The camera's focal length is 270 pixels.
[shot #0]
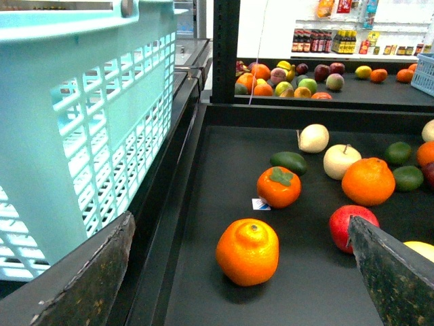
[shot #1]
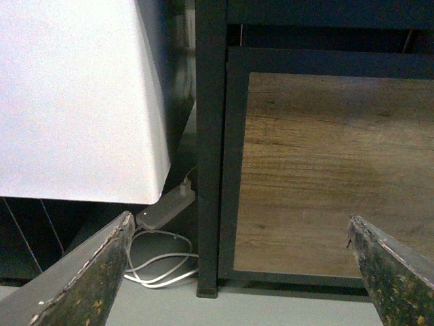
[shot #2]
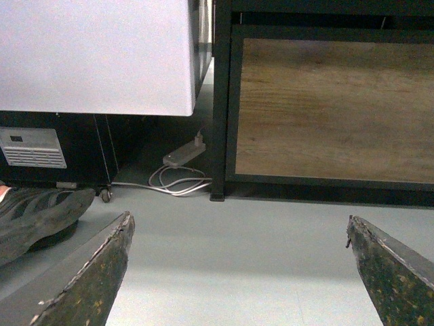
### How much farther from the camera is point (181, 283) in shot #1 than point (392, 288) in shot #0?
0.582 meters

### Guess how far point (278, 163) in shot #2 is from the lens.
0.874 meters

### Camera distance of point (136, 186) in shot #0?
0.344 meters

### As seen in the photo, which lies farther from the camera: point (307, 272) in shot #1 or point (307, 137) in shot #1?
point (307, 272) in shot #1

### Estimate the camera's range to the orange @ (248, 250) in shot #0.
0.388 meters

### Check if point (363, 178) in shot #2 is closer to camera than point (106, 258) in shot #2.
nope

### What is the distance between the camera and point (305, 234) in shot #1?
0.478 meters

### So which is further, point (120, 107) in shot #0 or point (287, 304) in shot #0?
point (287, 304) in shot #0

